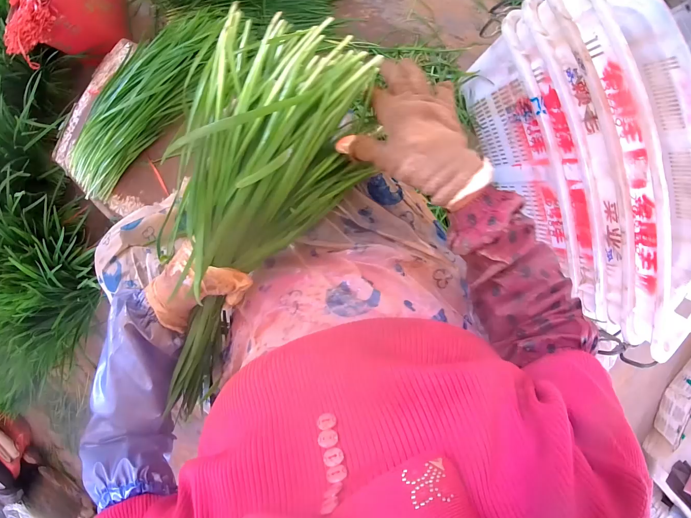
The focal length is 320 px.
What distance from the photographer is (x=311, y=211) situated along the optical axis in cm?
33.8

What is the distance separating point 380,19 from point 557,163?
649mm

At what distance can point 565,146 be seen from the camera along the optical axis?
0.463 meters

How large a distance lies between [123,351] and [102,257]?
24.5 cm

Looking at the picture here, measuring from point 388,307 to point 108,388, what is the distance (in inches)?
11.70

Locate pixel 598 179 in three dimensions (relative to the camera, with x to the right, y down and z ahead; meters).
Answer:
(0.446, -0.137, 0.405)

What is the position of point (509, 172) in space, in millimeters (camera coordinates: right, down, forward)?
(414, -213, 695)

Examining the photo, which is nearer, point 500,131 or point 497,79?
point 497,79

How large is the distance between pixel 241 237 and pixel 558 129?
22.36 inches

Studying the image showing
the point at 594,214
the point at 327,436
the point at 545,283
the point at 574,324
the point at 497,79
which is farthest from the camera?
the point at 497,79

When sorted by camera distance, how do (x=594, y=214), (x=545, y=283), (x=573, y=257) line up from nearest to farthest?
1. (x=545, y=283)
2. (x=594, y=214)
3. (x=573, y=257)

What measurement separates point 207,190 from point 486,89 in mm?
690

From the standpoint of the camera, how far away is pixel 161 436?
0.845 feet

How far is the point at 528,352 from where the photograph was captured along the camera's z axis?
0.801ft

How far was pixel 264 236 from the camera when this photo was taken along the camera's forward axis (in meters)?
0.313

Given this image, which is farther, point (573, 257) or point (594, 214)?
point (573, 257)

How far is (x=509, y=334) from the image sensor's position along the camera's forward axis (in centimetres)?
27.9

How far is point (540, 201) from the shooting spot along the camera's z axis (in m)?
0.604

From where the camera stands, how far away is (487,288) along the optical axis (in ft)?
0.956

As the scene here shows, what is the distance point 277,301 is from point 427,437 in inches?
7.38

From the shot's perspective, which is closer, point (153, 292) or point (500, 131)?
point (153, 292)

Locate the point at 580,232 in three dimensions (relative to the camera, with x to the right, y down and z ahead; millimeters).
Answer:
(476, -53, 507)

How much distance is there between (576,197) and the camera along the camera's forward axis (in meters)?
0.491
